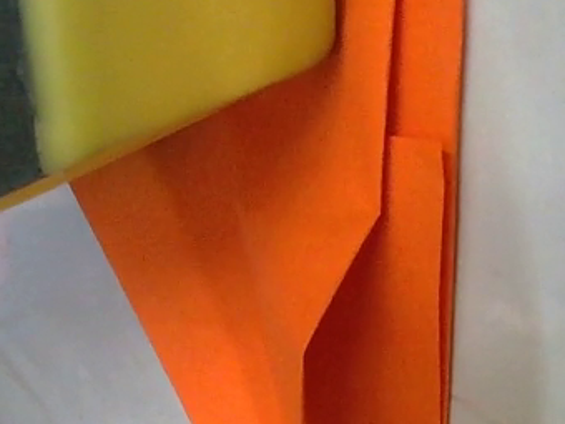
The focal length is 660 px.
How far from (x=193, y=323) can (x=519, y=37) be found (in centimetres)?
8.2

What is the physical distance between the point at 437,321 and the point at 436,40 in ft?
0.108

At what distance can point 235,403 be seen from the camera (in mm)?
118

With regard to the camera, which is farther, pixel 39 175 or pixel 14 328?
pixel 14 328

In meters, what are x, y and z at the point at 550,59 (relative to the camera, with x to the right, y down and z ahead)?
(0.027, -0.015, 0.066)

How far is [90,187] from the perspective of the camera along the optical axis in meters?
0.152

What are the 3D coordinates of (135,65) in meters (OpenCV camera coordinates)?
(-0.014, -0.014, 0.066)

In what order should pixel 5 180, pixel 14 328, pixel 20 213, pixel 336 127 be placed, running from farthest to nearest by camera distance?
pixel 14 328, pixel 20 213, pixel 336 127, pixel 5 180

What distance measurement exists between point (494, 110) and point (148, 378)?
0.106 meters

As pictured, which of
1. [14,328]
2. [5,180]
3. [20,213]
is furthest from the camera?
[14,328]

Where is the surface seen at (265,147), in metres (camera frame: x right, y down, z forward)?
(-0.002, -0.010, 0.101)

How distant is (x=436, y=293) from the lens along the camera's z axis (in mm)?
78

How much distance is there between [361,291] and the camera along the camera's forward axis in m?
0.088

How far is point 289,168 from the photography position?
3.79 inches

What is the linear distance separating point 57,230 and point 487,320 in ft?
0.432

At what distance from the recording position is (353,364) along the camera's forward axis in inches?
3.55

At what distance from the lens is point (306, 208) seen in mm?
95

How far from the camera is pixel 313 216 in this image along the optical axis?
93mm

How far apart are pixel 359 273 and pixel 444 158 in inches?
0.79

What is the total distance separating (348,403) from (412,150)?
3.7 cm

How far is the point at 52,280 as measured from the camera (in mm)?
186

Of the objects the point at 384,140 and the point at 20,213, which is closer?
the point at 384,140
